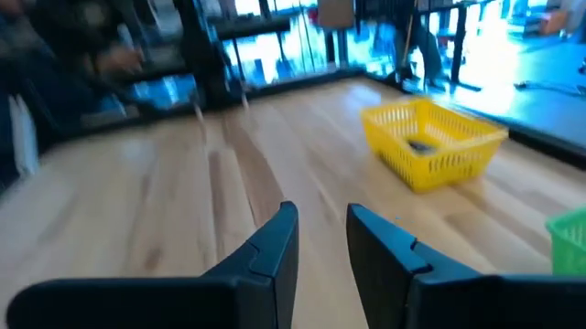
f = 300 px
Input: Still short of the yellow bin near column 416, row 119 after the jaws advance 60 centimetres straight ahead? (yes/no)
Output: No.
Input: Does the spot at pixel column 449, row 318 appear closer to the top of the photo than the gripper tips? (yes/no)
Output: No.
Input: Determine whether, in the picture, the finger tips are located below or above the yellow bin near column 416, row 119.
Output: Below.
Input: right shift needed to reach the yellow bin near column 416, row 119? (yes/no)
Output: Yes.
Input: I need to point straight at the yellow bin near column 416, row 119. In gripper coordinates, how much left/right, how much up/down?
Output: Right: 16.5 centimetres / down: 3.7 centimetres.
